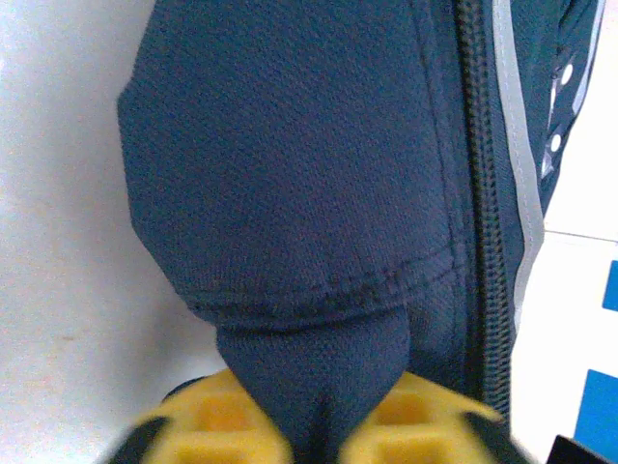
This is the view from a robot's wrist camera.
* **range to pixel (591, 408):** 60.7 centimeters
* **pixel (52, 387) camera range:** 9.9 centimeters
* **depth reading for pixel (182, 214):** 7.0 centimeters
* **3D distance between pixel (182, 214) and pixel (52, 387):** 6.9 centimeters
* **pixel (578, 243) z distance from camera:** 72.8 centimeters
